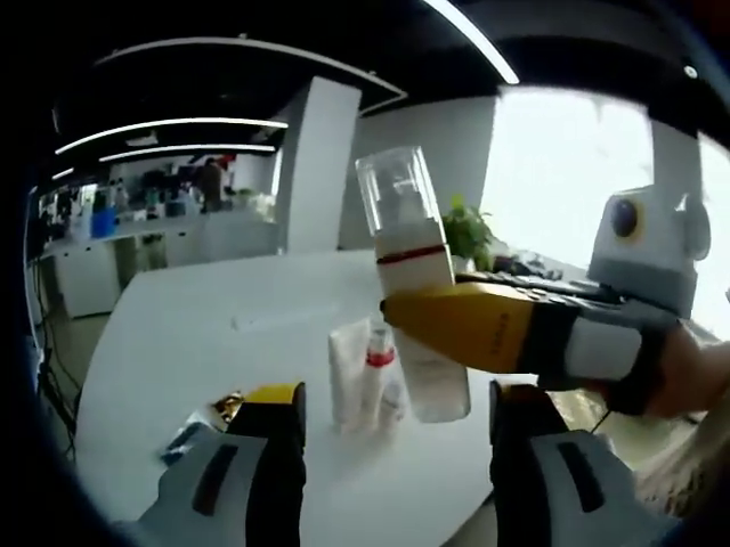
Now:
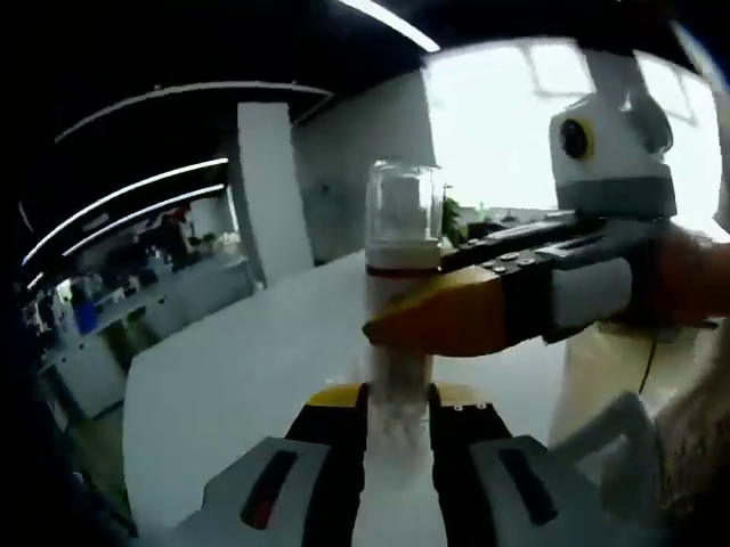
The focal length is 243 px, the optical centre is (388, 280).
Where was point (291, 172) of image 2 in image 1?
[344, 156]
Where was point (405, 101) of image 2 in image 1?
[472, 123]
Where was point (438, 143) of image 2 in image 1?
[491, 172]
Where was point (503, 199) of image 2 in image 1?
[536, 245]
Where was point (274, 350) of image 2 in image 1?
[279, 310]
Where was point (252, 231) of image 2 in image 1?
[290, 200]
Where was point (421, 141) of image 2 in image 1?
[476, 164]
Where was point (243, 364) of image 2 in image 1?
[246, 312]
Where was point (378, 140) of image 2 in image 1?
[435, 151]
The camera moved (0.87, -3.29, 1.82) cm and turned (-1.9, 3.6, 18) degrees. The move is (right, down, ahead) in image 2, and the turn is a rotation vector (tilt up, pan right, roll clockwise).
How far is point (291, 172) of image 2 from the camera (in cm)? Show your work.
In image 1: (344, 156)
Lens distortion: too large to triangulate
Estimated depth ≈ 252.8 cm
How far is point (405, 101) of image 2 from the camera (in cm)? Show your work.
In image 1: (472, 123)
Lens distortion: too large to triangulate
Estimated depth ≈ 207.6 cm
